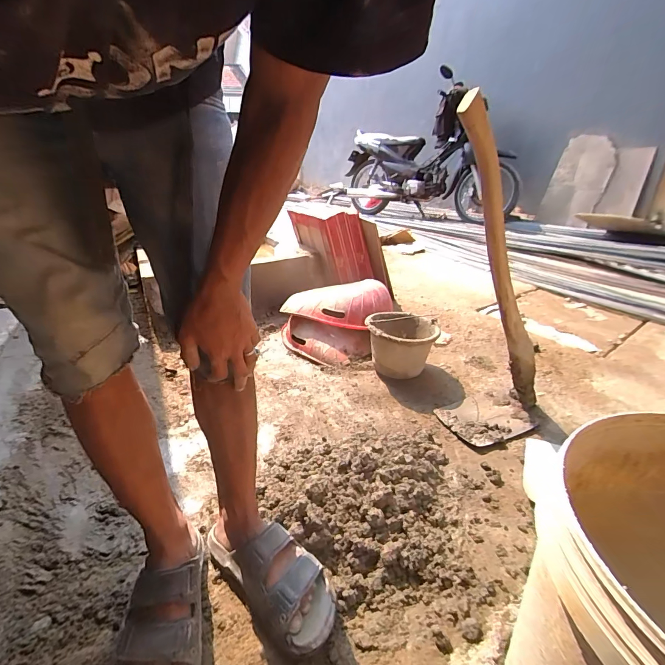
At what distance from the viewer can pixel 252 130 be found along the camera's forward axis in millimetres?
327

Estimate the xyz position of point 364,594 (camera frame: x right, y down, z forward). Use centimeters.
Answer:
(5.1, 41.6, 56.9)

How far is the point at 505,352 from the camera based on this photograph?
1.24 m

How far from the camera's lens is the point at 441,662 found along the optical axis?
49.9 centimetres

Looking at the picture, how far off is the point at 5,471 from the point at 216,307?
58.8cm

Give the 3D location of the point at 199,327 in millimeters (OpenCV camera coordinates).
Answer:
(-171, -6, 464)

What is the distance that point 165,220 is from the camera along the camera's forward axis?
44.3cm

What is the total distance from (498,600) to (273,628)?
1.153ft

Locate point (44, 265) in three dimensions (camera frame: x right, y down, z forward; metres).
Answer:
(-0.317, -0.073, 0.395)

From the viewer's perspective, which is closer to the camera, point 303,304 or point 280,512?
point 280,512

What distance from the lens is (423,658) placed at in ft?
1.67

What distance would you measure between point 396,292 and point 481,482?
108.4cm

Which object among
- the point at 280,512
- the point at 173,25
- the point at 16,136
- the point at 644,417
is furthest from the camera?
the point at 280,512

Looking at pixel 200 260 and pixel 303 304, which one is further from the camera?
pixel 303 304

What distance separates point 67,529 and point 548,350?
1.39 metres

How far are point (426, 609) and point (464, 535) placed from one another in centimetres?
15.6

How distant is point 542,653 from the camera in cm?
34.1

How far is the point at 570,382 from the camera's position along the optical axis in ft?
3.63

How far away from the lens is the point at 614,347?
134.7 centimetres

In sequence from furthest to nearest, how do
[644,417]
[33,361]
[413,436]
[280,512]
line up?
[33,361] > [413,436] > [280,512] > [644,417]

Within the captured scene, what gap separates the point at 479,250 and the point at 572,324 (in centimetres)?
108.7

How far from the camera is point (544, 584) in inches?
13.35

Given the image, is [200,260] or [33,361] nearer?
[200,260]
